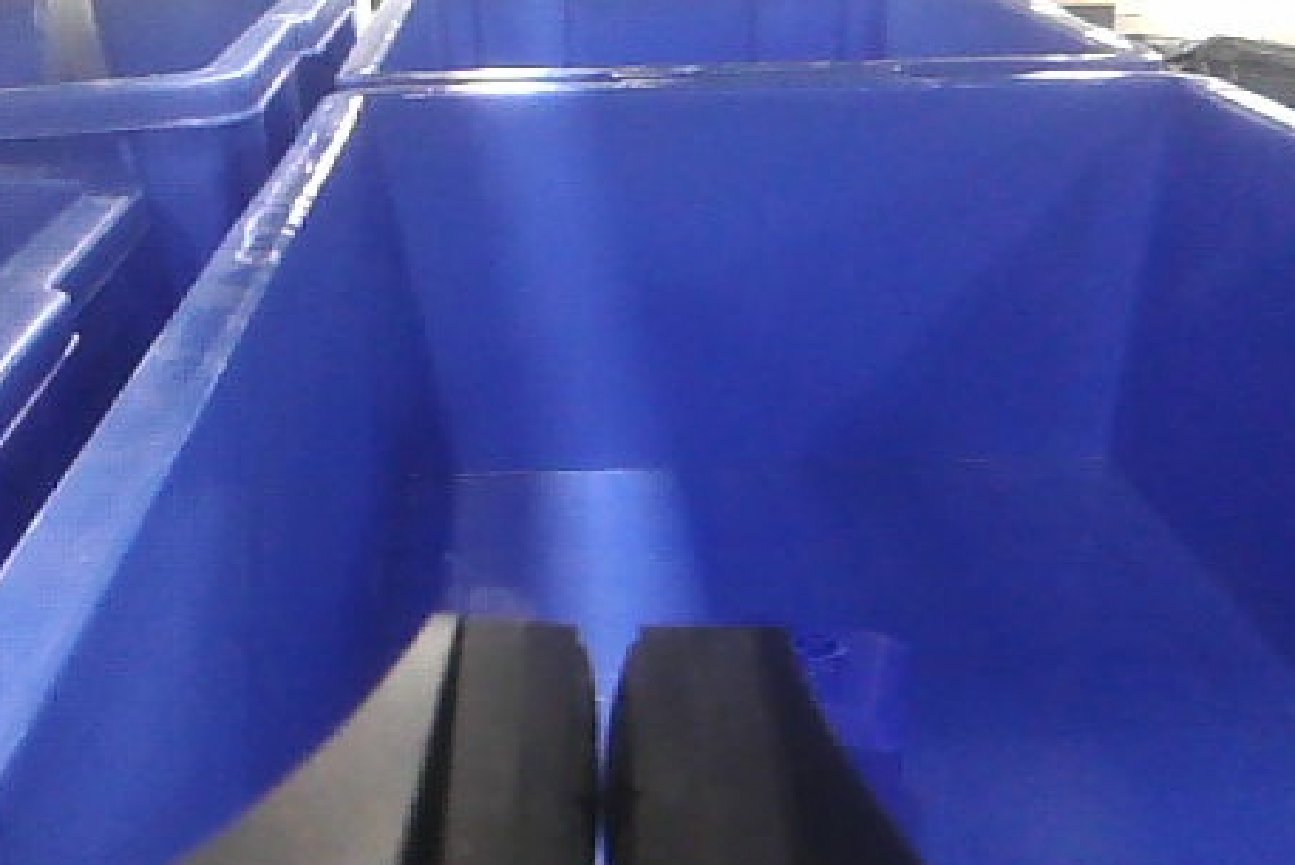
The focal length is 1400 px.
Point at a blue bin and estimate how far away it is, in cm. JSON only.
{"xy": [576, 12], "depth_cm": 97.6}
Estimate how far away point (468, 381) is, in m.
0.594
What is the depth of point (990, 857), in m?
0.390
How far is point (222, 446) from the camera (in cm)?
28.9
